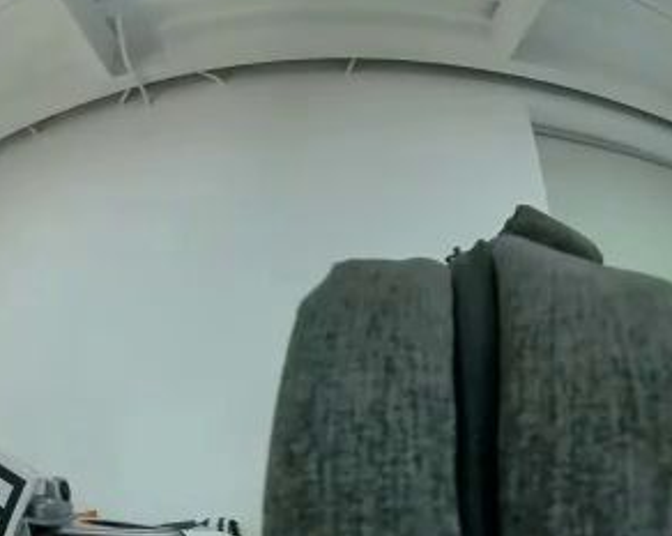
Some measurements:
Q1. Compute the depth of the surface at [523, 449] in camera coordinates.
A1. Approx. 44 mm.

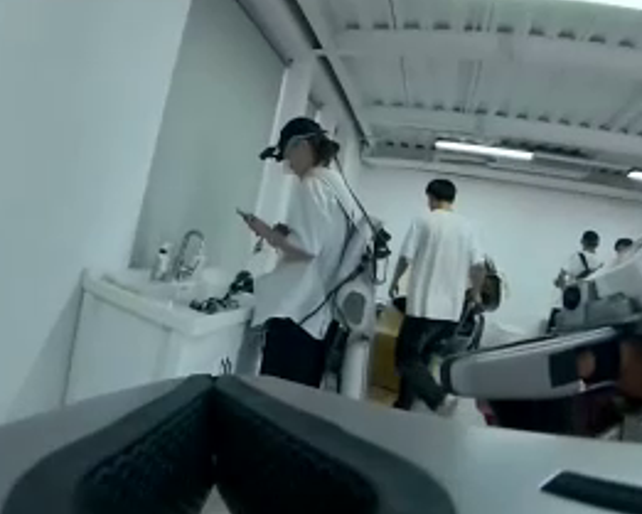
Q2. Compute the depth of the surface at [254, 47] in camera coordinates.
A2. Approx. 2403 mm.

